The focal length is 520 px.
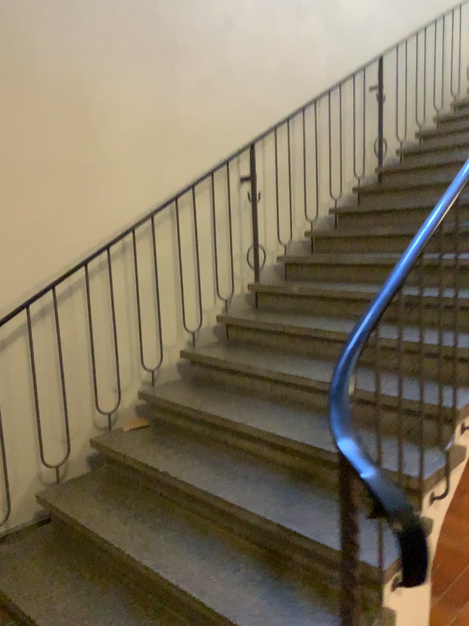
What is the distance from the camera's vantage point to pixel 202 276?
338 cm

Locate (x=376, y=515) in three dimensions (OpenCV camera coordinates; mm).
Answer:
(396, 582, 1439)

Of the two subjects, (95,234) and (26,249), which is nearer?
(26,249)

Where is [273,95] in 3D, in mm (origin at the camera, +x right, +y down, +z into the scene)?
(285, -1496, 3682)

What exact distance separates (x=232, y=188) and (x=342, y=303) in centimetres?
117

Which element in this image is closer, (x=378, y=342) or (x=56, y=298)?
(x=378, y=342)

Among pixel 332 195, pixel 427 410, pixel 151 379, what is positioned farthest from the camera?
pixel 332 195

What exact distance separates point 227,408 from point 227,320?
33.9 inches

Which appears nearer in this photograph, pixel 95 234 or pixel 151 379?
pixel 95 234

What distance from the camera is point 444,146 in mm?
3980

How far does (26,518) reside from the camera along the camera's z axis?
2.45m

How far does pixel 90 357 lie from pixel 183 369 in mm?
562

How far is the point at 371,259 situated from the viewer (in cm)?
308

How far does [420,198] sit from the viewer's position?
362cm

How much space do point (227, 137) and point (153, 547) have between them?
2.52m

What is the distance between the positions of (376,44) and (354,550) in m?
4.49

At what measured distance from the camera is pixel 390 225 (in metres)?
3.46

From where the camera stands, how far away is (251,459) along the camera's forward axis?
225 cm

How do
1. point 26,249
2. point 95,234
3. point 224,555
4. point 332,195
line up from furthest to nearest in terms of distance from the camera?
point 332,195
point 95,234
point 26,249
point 224,555

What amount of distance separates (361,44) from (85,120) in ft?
8.99

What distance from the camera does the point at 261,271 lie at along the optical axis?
365 centimetres

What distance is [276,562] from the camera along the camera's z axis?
180 cm

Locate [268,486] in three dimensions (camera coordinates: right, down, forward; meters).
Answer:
(0.14, 0.70, 2.01)
